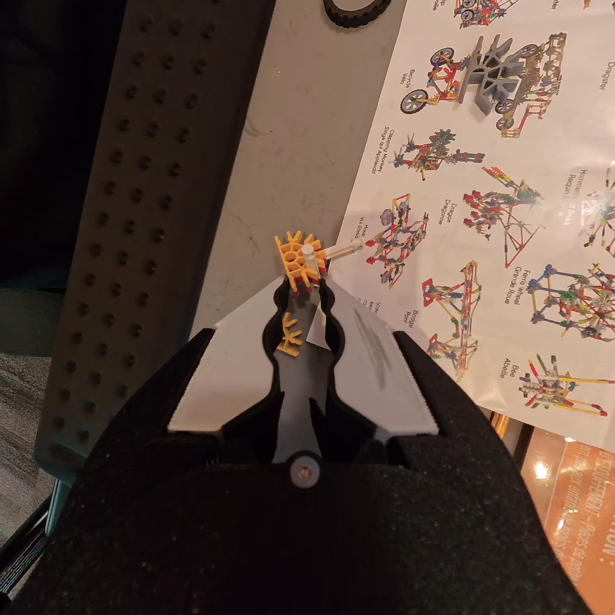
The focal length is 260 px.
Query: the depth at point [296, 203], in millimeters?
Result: In this image, the depth of point [296, 203] is roughly 167 mm.
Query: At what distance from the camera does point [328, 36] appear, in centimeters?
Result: Point [328, 36] appears at a camera distance of 16.3 cm.
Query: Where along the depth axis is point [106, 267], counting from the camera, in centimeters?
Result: The depth of point [106, 267] is 17.8 cm.
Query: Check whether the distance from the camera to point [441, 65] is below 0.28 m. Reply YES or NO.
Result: YES
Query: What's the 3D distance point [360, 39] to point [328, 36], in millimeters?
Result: The Euclidean distance from point [360, 39] to point [328, 36] measures 21 mm.
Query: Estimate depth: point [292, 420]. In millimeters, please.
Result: Point [292, 420] lies at roughly 164 mm from the camera.
